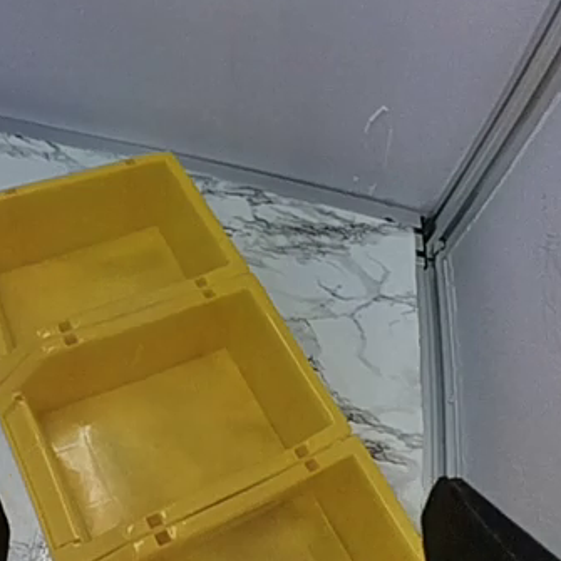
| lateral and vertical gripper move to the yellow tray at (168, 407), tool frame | left by 3.0 centimetres / down by 18.6 centimetres |
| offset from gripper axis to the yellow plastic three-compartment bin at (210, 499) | left by 0.2 centimetres / down by 15.3 centimetres |
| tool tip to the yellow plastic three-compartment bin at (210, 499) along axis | 12.1 centimetres |
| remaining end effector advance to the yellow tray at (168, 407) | 22.5 centimetres |
